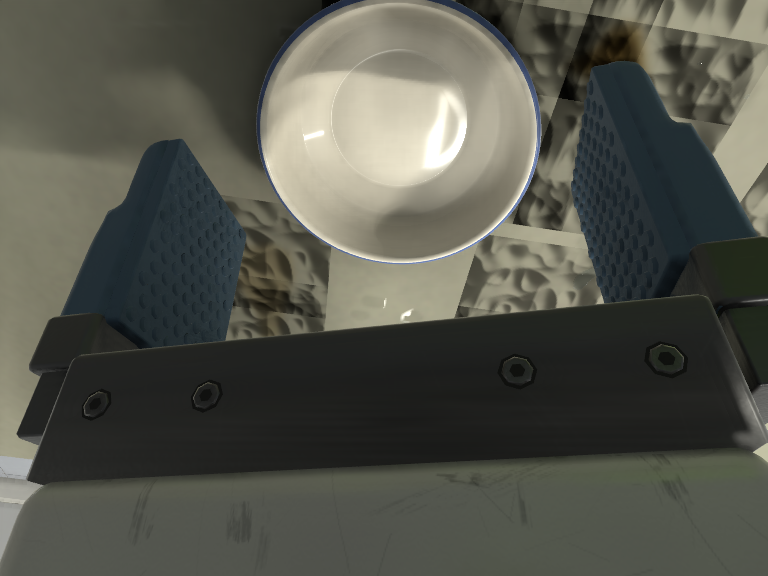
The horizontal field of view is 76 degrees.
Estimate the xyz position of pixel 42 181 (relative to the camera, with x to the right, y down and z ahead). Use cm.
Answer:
(-13.7, -4.3, 19.6)

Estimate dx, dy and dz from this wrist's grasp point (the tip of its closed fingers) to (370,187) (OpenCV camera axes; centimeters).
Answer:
(-0.6, -0.5, 5.1)

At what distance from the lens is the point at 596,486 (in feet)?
0.174

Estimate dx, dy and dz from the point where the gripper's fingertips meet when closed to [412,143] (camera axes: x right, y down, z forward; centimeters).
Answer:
(0.9, -1.8, 4.1)

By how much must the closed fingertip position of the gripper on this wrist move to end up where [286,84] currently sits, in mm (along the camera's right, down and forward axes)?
(-30, -29, 18)

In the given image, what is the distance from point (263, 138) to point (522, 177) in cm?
8.0

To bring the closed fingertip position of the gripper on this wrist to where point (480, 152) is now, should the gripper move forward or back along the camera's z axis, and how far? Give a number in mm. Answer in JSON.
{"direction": "forward", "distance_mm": 38}

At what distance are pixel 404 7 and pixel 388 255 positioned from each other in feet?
0.251

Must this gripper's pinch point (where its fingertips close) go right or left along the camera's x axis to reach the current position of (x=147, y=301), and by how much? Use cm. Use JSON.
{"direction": "left", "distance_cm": 4.9}

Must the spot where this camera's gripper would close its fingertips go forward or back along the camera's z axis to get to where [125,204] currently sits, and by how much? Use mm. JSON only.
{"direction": "back", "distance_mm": 19}

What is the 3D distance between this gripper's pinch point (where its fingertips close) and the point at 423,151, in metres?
0.047

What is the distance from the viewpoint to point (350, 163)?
17.4 centimetres

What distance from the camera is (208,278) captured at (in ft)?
0.409

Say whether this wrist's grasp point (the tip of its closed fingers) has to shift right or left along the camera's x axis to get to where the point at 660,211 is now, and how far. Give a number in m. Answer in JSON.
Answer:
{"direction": "right", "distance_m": 0.044}

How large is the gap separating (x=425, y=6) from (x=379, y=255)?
0.078 metres

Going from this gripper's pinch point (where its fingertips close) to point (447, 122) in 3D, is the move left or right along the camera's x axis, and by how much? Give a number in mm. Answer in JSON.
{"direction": "right", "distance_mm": 20}

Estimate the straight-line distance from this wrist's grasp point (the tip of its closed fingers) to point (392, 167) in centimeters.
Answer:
4.8

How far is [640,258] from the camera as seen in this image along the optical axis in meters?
0.086

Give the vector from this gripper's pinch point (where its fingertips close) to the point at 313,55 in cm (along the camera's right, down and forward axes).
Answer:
(-2.2, -3.7, 1.8)

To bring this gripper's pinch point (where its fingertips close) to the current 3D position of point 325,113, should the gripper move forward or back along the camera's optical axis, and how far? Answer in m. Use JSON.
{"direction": "forward", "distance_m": 0.035}
